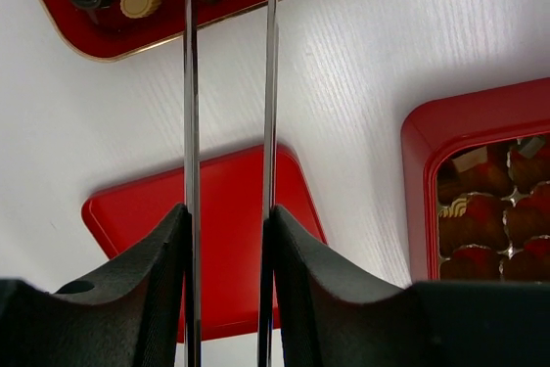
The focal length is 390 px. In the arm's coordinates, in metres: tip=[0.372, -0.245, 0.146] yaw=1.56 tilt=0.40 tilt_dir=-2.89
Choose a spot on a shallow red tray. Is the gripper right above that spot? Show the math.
Shallow red tray: at (120, 215)
Going straight down, the gripper lands at: (251, 103)
Error right in the picture ~ -0.109 m
Error up in the picture ~ -0.106 m
Picture right, in the arm's axes = (cos(yaw), sin(yaw)) = (cos(1.56), sin(1.56)) = (0.011, 1.000)
Picture up, in the arm's axes = (-sin(yaw), cos(yaw)) = (-1.000, 0.011)
Move = error right * picture right + error up * picture up = -0.109 * (0.011, 1.000) + (-0.106) * (-1.000, 0.011) = (0.105, -0.110) m
Target = tip + move = (0.372, -0.245) + (0.105, -0.110) = (0.477, -0.355) m
Length of the move = sqrt(0.105**2 + (-0.110)**2) = 0.152 m
Lined up (within 0.02 m)? 0.152 >= 0.02, so no
